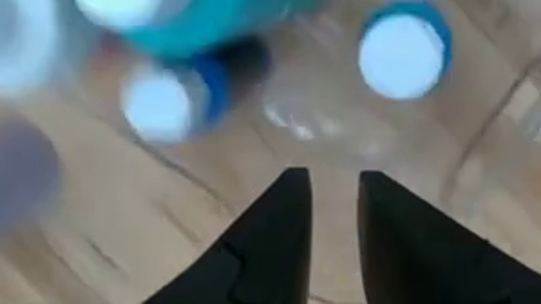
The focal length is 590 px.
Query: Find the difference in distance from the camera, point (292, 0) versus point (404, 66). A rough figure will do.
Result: 0.04 m
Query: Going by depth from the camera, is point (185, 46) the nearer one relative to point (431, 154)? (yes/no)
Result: yes
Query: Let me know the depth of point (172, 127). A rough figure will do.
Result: 0.22 m
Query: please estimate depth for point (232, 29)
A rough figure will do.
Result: 0.18 m
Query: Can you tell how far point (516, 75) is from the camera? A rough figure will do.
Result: 0.28 m
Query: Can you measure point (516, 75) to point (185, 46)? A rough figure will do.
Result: 0.18 m
